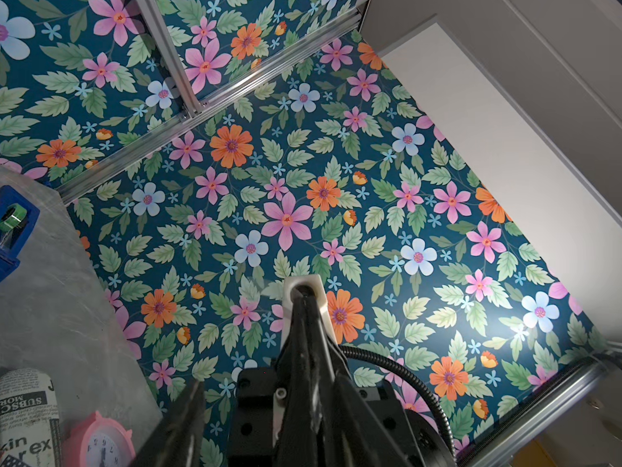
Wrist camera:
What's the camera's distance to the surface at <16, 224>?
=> About 34.2cm.
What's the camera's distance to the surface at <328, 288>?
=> About 67.5cm.
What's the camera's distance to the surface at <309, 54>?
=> About 77.7cm.
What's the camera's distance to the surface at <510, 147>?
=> About 80.1cm.
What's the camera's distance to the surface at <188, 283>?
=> About 65.4cm.
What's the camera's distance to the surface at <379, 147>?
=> About 75.6cm.
